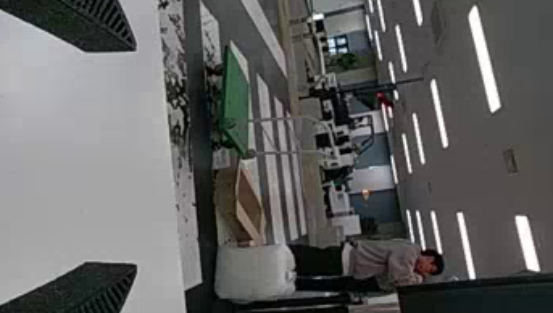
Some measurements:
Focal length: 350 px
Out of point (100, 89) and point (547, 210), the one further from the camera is point (547, 210).
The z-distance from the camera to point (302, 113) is 7.00 m.
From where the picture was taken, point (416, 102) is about 8.10 m away.
